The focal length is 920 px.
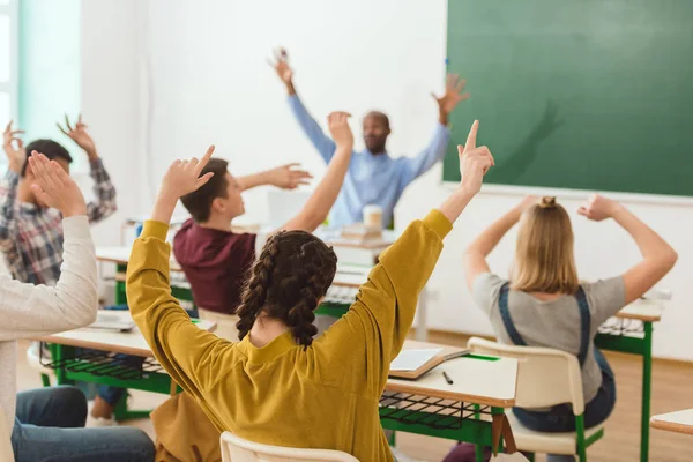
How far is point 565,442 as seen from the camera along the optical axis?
285 centimetres

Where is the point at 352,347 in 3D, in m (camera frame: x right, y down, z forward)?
(0.01, 0.22, 1.70)

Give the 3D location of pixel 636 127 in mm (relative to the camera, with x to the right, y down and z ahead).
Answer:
(1659, -590, 5230)

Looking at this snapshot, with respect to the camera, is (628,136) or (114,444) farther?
(628,136)

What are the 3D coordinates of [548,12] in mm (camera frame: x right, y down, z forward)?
(1187, -1289, 5395)

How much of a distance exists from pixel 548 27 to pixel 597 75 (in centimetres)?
42

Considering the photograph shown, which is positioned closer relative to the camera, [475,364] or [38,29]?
[475,364]

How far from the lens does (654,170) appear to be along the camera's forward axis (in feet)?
17.1

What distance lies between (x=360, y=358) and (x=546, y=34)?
412 centimetres

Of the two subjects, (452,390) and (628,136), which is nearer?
(452,390)

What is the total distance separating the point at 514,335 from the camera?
299 cm

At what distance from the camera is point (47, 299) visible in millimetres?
1930

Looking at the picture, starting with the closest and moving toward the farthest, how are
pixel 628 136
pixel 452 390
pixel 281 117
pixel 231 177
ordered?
pixel 452 390
pixel 231 177
pixel 628 136
pixel 281 117

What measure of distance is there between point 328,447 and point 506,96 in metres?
4.14

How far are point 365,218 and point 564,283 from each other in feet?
7.33

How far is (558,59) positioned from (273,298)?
4.08 meters

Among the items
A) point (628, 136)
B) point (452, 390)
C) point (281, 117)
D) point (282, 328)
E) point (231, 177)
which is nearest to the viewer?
point (282, 328)

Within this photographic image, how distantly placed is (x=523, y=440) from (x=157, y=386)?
1157 millimetres

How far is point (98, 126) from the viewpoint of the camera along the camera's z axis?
6555 mm

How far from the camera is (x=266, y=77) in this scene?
642 centimetres

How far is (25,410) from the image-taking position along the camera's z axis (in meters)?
2.70

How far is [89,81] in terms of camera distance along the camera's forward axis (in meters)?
6.44

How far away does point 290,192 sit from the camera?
17.5ft
